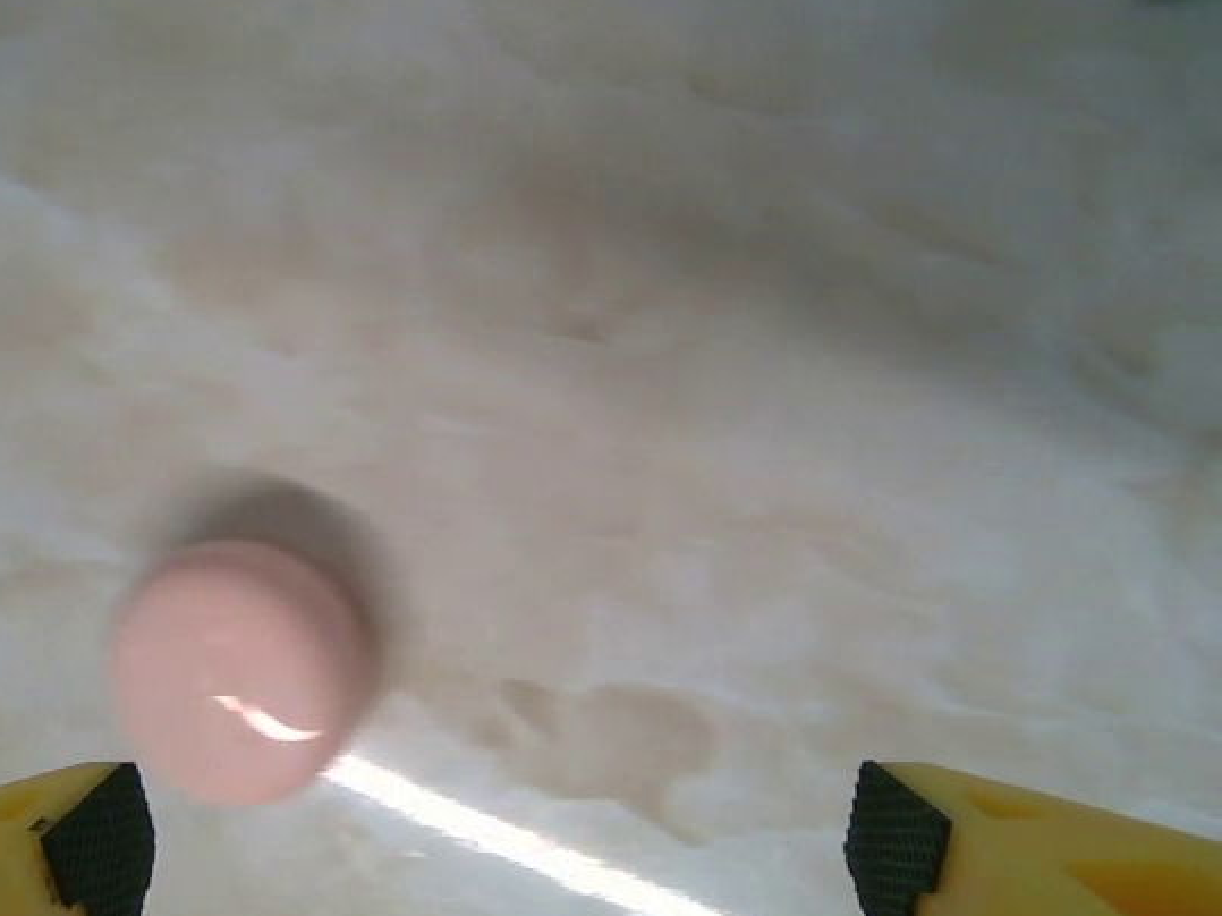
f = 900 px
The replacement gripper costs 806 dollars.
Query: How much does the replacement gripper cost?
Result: 806 dollars
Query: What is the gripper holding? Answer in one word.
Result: Nothing
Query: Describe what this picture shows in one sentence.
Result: A smooth, round pink object sits on a pale marbled surface with a bright streak of reflected light, and two yellow gripper fingers with black pads show at the bottom corners.
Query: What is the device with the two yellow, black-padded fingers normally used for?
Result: It is normally used for grasping and picking up objects.
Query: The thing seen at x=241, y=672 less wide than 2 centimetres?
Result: no
